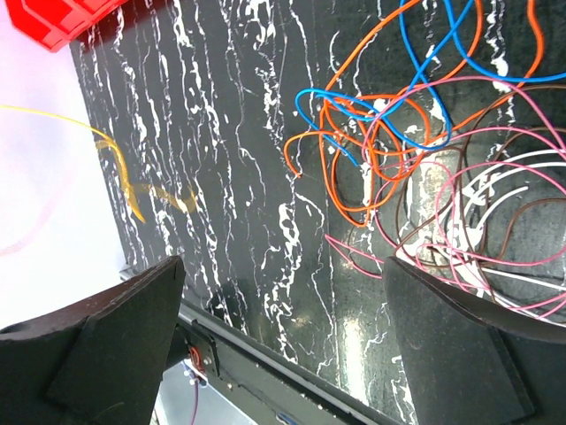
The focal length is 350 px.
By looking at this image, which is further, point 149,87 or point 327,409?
point 149,87

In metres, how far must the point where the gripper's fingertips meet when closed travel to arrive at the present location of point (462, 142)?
0.146

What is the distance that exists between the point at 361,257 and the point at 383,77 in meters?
0.145

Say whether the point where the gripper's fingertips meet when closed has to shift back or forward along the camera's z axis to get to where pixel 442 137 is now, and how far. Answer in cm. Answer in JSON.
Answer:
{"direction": "forward", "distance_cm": 7.4}

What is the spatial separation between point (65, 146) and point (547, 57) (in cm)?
80.2

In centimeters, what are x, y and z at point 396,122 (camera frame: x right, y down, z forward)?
(7.7, -6.6, 24.3)

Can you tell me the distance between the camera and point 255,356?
0.496 m

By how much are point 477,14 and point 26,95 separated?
0.774 m

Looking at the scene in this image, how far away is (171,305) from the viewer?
5.19 inches

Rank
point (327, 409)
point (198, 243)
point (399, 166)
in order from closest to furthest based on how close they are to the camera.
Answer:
point (399, 166) < point (327, 409) < point (198, 243)

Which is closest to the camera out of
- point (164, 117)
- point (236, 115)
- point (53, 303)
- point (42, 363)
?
point (42, 363)

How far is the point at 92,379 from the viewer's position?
0.079m

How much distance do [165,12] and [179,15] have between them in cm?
3.0

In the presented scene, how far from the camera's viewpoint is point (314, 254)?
1.116ft

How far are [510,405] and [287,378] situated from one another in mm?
422

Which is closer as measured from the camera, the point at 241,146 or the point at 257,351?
the point at 241,146

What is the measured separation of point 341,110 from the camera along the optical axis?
259mm

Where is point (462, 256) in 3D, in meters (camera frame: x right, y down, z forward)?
(0.121, 0.027, 0.236)

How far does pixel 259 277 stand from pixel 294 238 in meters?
0.094

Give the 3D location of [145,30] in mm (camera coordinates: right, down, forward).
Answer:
(-181, -238, 440)

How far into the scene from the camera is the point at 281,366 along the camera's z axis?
447 mm

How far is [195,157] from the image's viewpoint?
441 millimetres

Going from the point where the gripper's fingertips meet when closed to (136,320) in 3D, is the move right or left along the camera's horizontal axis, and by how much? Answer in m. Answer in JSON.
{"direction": "left", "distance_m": 0.043}

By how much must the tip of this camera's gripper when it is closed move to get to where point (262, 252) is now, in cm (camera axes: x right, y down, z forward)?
(-2.6, 2.3, 25.1)

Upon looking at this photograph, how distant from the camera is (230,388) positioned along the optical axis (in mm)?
556

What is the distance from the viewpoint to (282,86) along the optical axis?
30.7 centimetres

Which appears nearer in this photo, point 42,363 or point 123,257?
point 42,363
